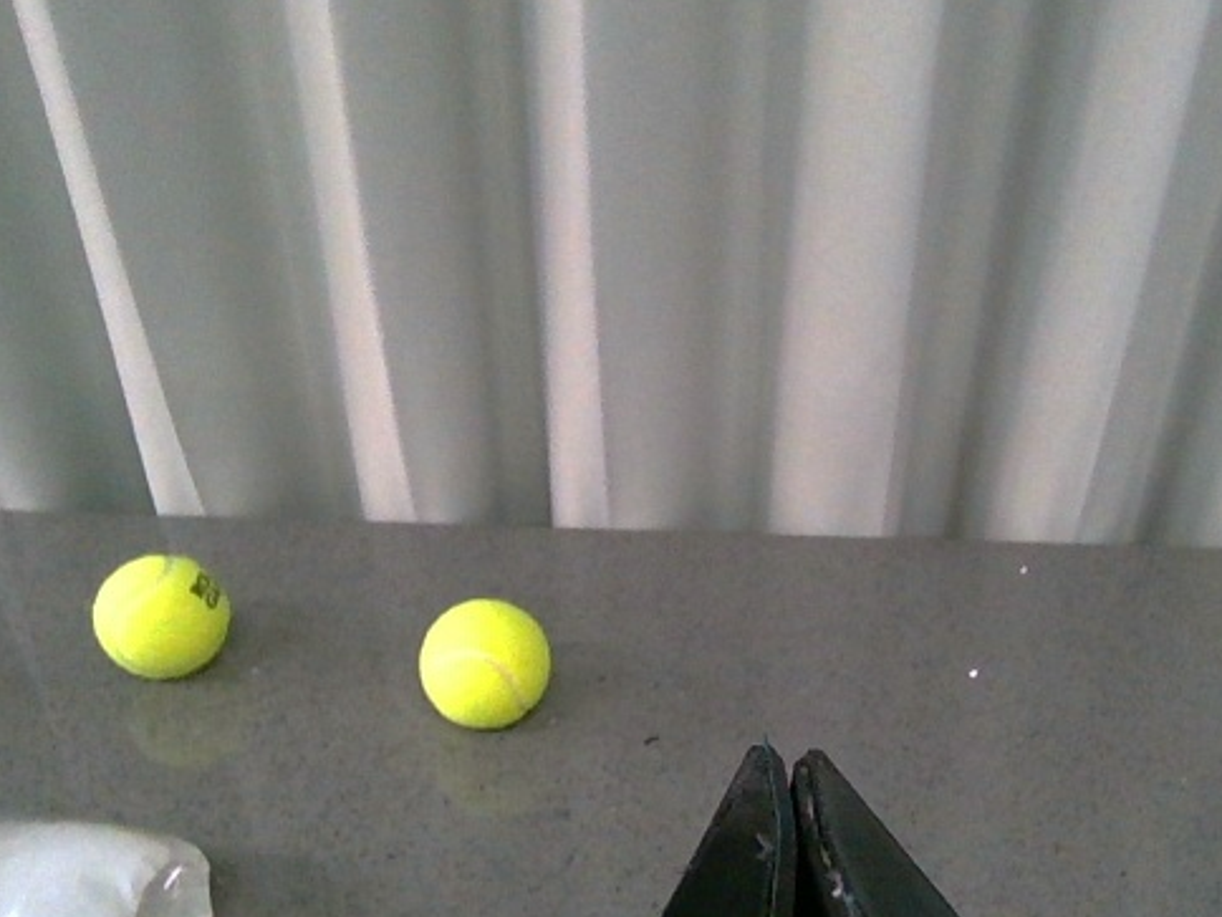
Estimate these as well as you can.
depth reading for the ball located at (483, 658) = 50.9 cm
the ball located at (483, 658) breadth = 6.6 cm
